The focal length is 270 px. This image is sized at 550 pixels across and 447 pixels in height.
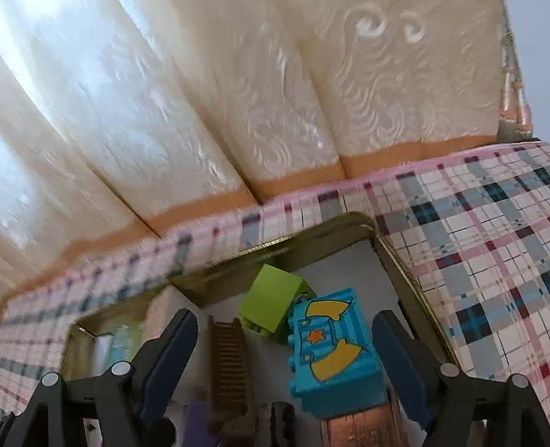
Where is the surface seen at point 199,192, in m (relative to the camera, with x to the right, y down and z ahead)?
(-0.083, -0.035, 0.289)

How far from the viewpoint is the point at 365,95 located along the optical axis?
0.212 meters

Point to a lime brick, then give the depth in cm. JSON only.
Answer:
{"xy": [272, 303], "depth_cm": 16.1}

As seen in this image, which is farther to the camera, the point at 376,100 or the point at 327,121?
the point at 327,121

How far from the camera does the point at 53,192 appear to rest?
0.263m

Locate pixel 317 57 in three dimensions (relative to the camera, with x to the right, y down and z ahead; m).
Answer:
(0.033, -0.135, 0.190)

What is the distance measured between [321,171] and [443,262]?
15.0 cm

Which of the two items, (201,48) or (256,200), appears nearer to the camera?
(201,48)

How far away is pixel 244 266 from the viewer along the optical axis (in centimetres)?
19.4

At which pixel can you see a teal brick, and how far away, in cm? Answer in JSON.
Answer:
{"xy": [334, 360], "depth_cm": 11.0}

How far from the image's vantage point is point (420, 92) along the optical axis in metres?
0.205

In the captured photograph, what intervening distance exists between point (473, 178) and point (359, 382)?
233 mm

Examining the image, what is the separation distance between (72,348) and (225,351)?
0.175 meters

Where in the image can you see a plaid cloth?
(524,272)

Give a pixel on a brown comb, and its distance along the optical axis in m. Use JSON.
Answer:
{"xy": [232, 374], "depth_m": 0.132}

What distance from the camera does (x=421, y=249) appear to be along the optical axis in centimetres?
19.3

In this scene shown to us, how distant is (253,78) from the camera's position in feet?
0.678

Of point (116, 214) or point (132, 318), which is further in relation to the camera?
point (116, 214)

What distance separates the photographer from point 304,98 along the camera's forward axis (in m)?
0.219

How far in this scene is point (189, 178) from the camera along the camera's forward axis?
10.76 inches

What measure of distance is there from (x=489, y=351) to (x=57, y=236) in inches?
22.09
